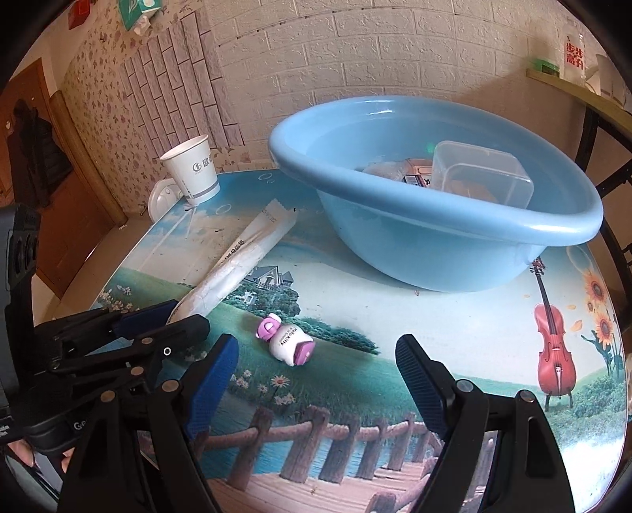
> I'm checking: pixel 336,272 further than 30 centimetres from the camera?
No.
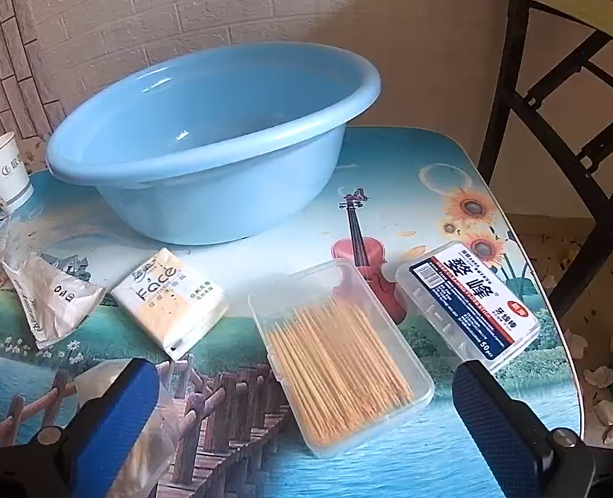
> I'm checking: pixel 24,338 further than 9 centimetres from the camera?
Yes.
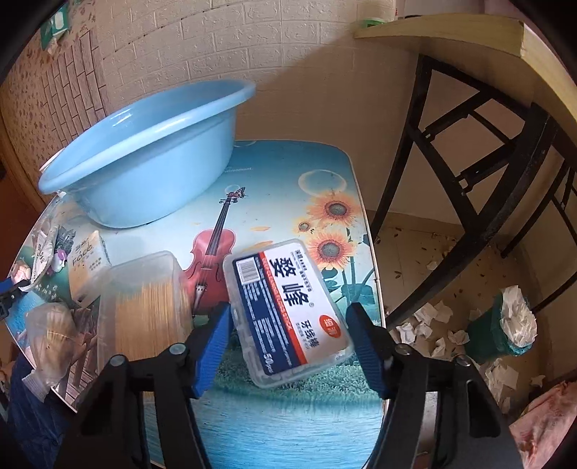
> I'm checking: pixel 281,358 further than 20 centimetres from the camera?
No.
